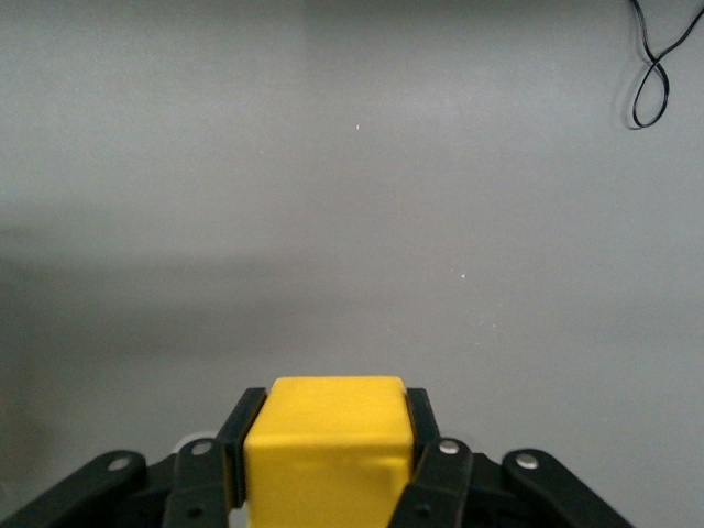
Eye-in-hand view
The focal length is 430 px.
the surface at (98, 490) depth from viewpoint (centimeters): 9.7
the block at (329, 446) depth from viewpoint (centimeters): 12.1
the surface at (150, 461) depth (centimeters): 65.5
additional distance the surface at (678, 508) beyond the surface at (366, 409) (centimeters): 52.6
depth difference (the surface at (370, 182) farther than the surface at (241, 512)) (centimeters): 34.8
